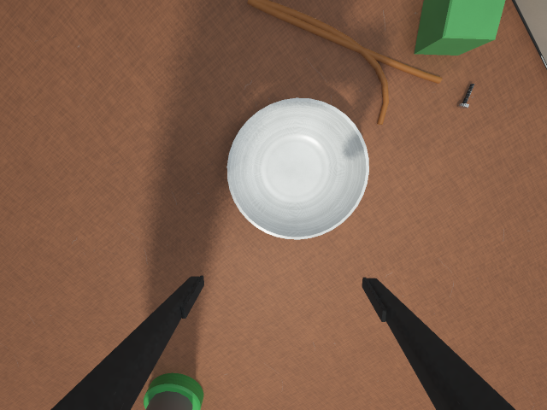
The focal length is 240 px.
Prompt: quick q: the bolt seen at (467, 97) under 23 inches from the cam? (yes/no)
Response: yes

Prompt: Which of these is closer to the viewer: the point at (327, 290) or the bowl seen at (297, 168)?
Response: the bowl seen at (297, 168)

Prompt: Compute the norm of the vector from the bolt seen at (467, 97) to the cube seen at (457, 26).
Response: 3.2 inches

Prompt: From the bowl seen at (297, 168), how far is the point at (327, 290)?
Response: 7.0 inches

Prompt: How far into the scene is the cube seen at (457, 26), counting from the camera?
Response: 7.8 inches

